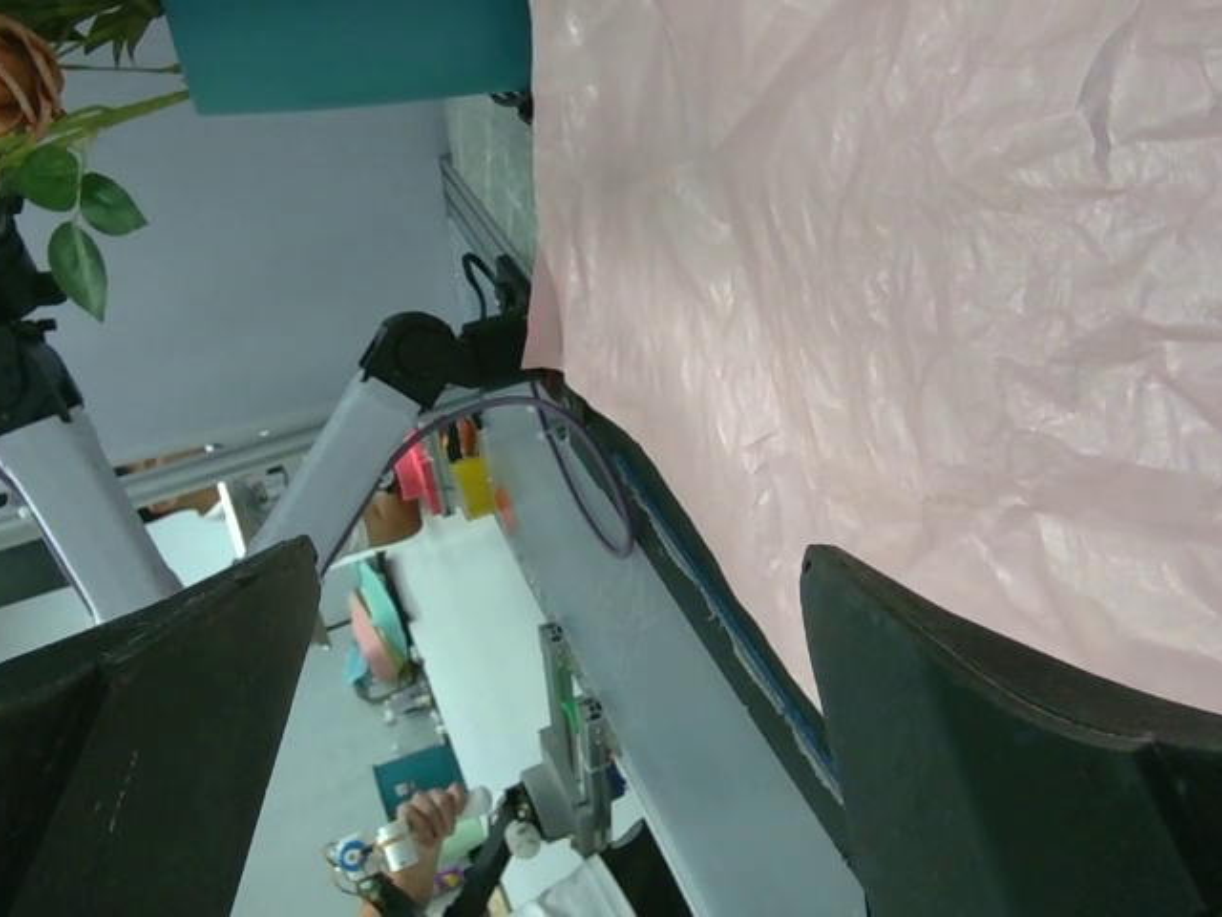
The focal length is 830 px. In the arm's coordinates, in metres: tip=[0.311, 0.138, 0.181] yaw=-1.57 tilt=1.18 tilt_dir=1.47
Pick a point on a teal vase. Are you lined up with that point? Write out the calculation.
Teal vase: pixel (275, 56)
Where the gripper would land if lowered vertically: (1212, 344)
Error right in the picture ≈ -0.414 m
Error up in the picture ≈ -0.041 m (measured in the arm's xy plane; from this camera angle, the point appears above the landing spot)
Picture right, in the arm's axes = (cos(yaw), sin(yaw)) = (cos(-1.57), sin(-1.57)) = (0.001, -1.000)
Picture up, in the arm's axes = (-sin(yaw), cos(yaw)) = (1.000, 0.001)
Move = error right × picture right + error up × picture up = -0.414 × (0.001, -1.000) + (-0.041) × (1.000, 0.001) = (-0.041, 0.414) m
Goal = tip + move = (0.311, 0.138) + (-0.041, 0.414) = (0.270, 0.552) m
Distance to move = √((-0.041)² + 0.414²) = 0.416 m
Lined up (within 0.02 m)? 0.416 ≥ 0.02, so no
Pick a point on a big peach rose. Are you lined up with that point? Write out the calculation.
Big peach rose: pixel (0, 86)
Where the gripper would land if lowered vertically: (1212, 344)
Error right in the picture ≈ -0.345 m
Error up in the picture ≈ -0.016 m (measured in the arm's xy plane; from this camera angle, the point appears above the landing spot)
Picture right, in the arm's axes = (cos(yaw), sin(yaw)) = (cos(-1.57), sin(-1.57)) = (0.001, -1.000)
Picture up, in the arm's axes = (-sin(yaw), cos(yaw)) = (1.000, 0.001)
Move = error right × picture right + error up × picture up = -0.345 × (0.001, -1.000) + (-0.016) × (1.000, 0.001) = (-0.016, 0.345) m
Goal = tip + move = (0.311, 0.138) + (-0.016, 0.345) = (0.295, 0.483) m
Distance to move = √((-0.016)² + 0.345²) = 0.345 m
Lined up (within 0.02 m)? 0.345 ≥ 0.02, so no
